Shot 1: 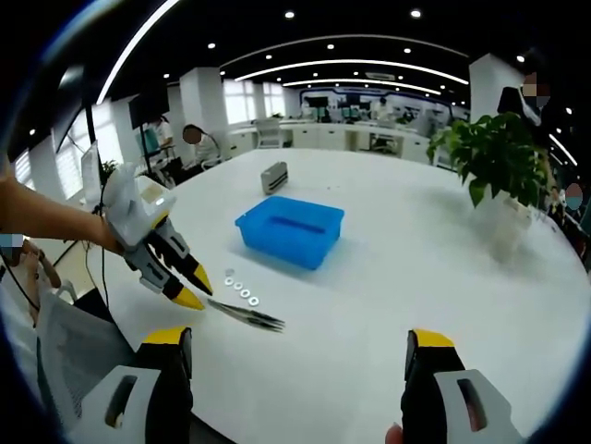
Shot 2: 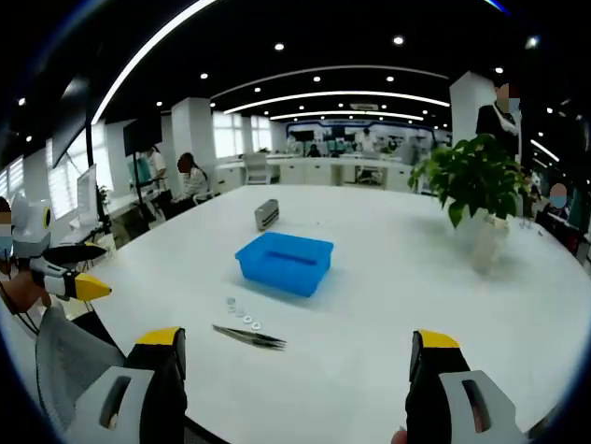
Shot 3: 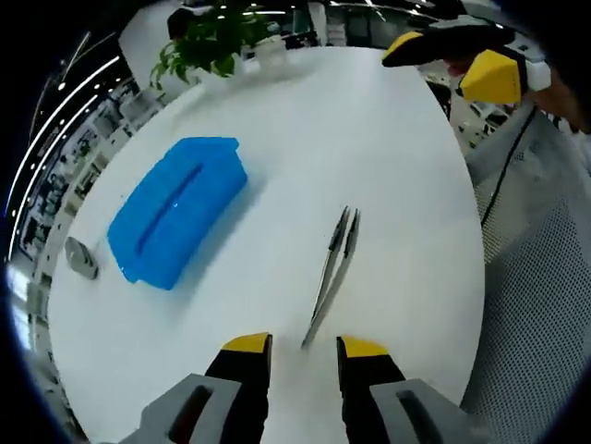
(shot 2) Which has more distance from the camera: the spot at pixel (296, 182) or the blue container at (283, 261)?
the spot at pixel (296, 182)
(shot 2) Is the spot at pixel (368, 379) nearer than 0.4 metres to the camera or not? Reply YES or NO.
YES
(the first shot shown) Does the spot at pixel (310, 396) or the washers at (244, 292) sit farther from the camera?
the washers at (244, 292)
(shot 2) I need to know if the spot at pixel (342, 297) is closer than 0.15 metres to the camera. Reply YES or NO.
NO
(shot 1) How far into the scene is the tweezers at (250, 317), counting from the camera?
about 0.239 metres
